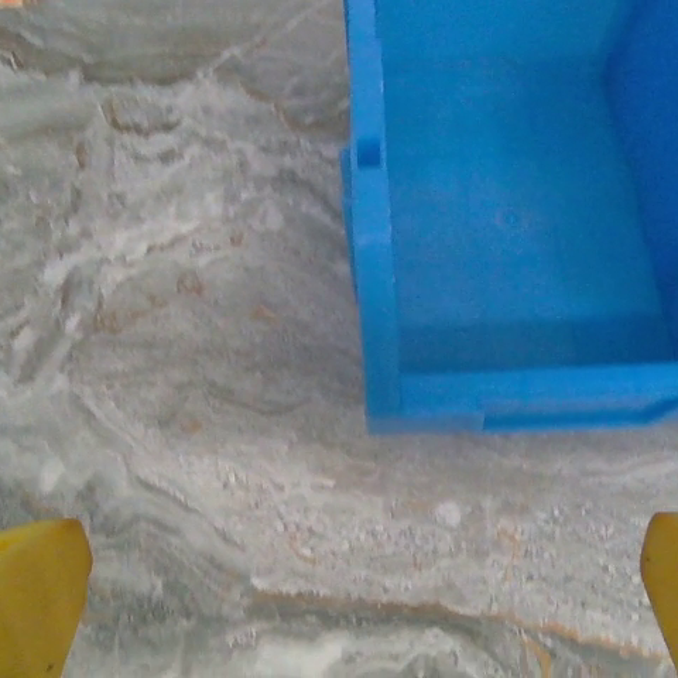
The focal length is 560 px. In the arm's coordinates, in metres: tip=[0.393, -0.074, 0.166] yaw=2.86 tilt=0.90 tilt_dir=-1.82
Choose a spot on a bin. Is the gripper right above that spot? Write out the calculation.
Bin: pixel (571, 173)
Where the gripper would land: (377, 582)
Gap right in the picture ≈ 0.106 m
Gap up in the picture ≈ 0.196 m
Picture right, in the arm's axes = (cos(yaw), sin(yaw)) = (cos(2.86), sin(2.86)) = (-0.961, 0.278)
Picture up, in the arm's axes = (-sin(yaw), cos(yaw)) = (-0.278, -0.961)
Move = gap right · picture right + gap up · picture up = 0.106 · (-0.961, 0.278) + 0.196 · (-0.278, -0.961) = (-0.156, -0.159) m
Goal = tip + move = (0.393, -0.074) + (-0.156, -0.159) = (0.237, -0.233) m
Distance to move = √((-0.156)² + (-0.159)²) = 0.223 m
Lined up (within 0.02 m)? 0.223 ≥ 0.02, so no
